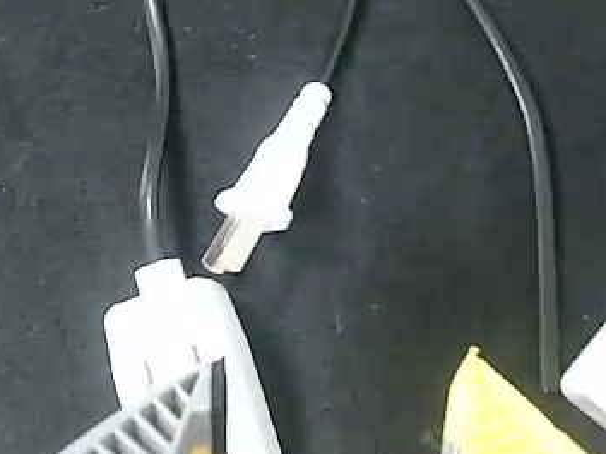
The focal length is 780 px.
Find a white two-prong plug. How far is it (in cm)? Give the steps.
Position in the image: (254, 204)
Opposite edges: (207, 269), (316, 130)
Size in pixels = sqrt((316 - 207)^2 + (269 - 130)^2) = 177 px
Real size: about 4.4 cm
Depth = focal length * real size / size in pixels = 780 * 4.4 / 177 = 19.4 cm
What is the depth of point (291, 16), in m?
0.207
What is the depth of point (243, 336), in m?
0.186
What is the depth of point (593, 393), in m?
0.164
